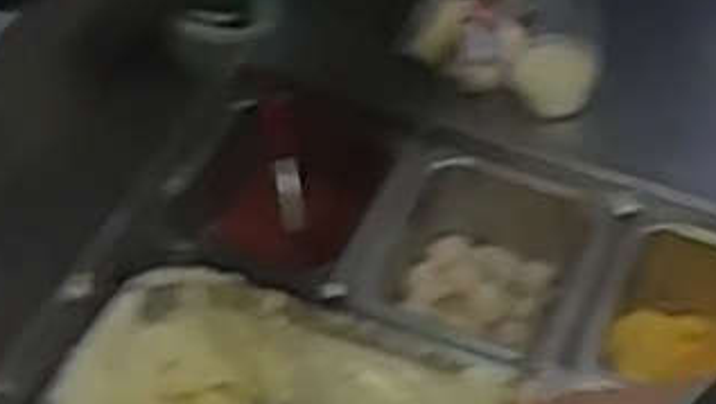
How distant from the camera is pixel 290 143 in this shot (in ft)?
3.43

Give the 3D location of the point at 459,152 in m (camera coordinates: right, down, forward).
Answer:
(0.080, -0.039, 0.993)

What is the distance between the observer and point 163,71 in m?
1.12

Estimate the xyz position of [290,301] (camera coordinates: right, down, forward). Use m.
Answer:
(-0.047, 0.069, 0.885)

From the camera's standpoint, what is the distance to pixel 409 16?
931 millimetres

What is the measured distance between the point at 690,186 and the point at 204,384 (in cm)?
39.8

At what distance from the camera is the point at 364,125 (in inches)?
39.97

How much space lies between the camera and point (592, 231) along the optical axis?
95.4 cm

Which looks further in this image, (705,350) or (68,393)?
(705,350)

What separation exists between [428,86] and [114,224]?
25.5 centimetres

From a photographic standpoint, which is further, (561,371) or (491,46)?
(491,46)

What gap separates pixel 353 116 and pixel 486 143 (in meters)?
0.11

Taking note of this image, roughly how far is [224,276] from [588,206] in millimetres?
273

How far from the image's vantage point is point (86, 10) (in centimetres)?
108.7

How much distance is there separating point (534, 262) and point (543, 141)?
9.7 centimetres

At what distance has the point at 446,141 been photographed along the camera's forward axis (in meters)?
1.00

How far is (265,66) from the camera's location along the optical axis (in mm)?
1010

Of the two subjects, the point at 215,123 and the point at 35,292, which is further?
the point at 215,123

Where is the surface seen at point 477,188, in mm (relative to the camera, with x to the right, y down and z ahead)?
(93, -11, 980)

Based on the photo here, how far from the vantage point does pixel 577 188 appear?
3.128 ft

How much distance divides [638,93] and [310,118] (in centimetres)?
27.0
